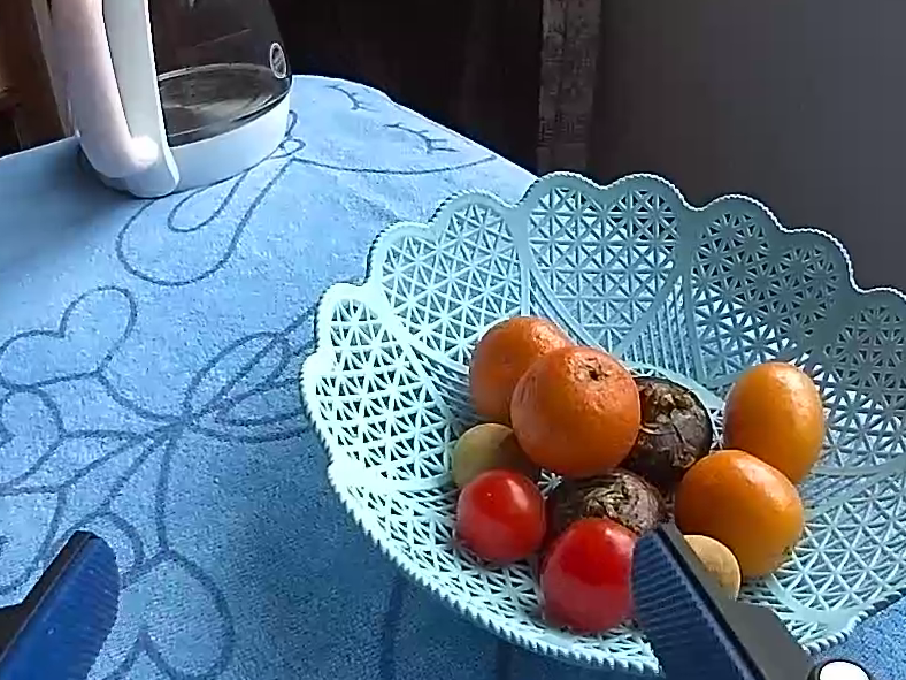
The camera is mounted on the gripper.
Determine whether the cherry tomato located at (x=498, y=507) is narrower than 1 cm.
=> no
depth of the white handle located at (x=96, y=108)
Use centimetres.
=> 33.6 cm or so.
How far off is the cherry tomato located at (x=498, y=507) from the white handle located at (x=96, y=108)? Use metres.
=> That's roughly 0.285 m.
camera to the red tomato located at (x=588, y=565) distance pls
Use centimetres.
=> Depth: 16.4 cm.
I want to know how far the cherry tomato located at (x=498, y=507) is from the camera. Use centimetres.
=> Roughly 18.9 cm.
